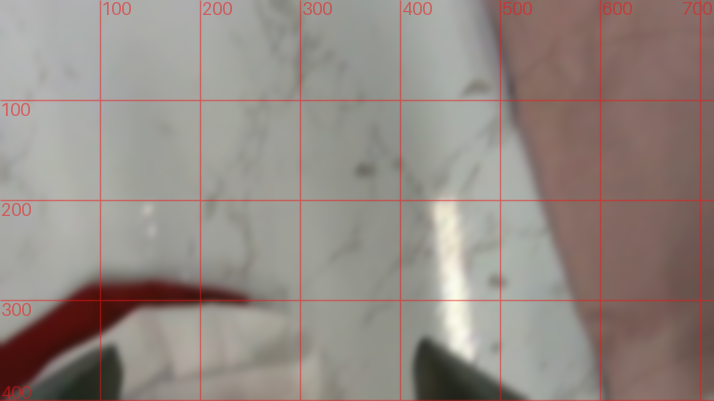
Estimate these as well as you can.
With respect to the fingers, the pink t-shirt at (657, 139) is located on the right.
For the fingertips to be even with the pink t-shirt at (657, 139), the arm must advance 0.16 m.
